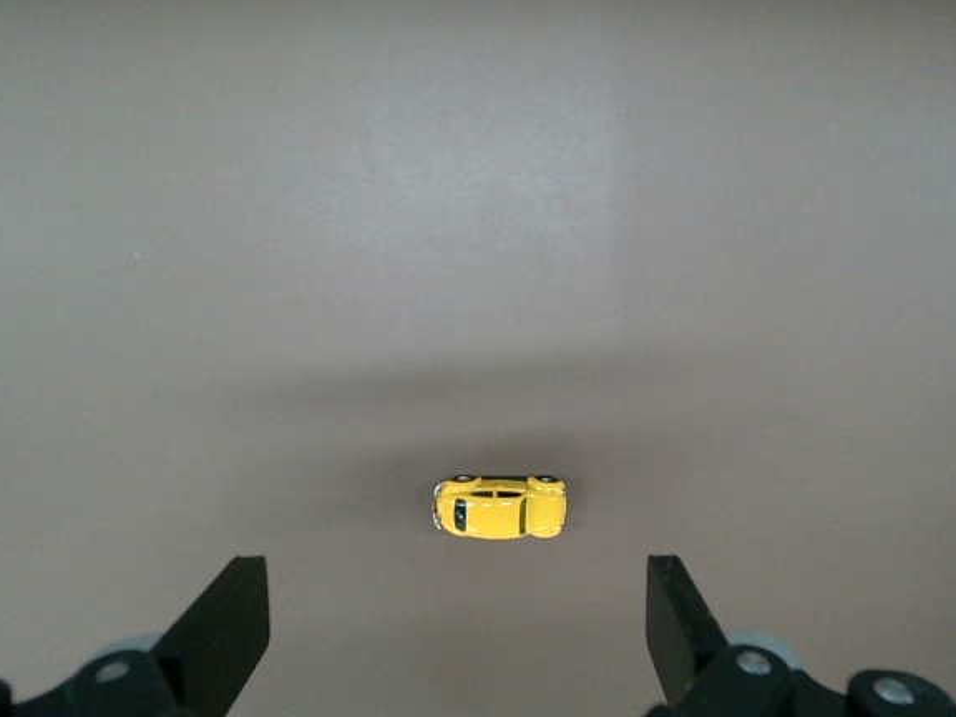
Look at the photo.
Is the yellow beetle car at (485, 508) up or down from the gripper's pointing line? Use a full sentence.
For pointing at the yellow beetle car at (485, 508), the required vertical shift in the end effector's frame is down.
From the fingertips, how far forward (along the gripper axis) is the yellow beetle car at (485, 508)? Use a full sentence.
The forward distance from the fingertips along the gripper's axis to the yellow beetle car at (485, 508) is 13.0in.
